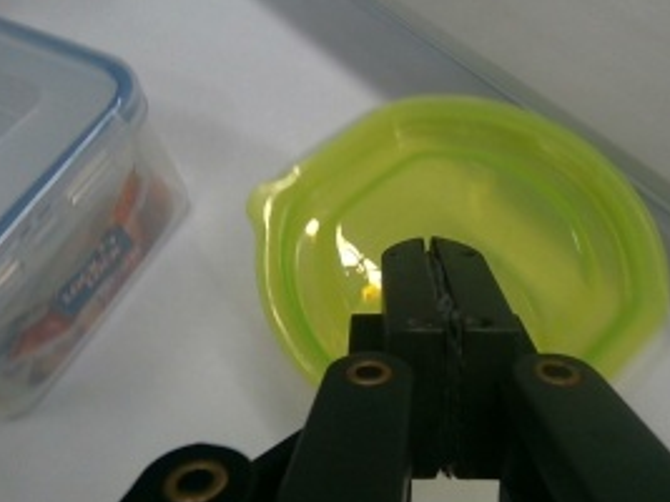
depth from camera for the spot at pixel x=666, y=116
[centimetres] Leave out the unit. 21.4
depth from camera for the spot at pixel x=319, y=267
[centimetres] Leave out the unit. 18.7
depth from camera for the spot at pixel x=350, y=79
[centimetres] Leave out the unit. 26.9
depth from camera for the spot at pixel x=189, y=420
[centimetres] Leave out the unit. 19.6
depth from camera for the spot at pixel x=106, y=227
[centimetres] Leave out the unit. 19.7
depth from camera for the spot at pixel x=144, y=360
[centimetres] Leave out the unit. 21.0
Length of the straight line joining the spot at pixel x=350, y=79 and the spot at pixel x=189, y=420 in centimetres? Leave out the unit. 17.2
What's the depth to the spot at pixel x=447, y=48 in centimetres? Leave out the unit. 26.2
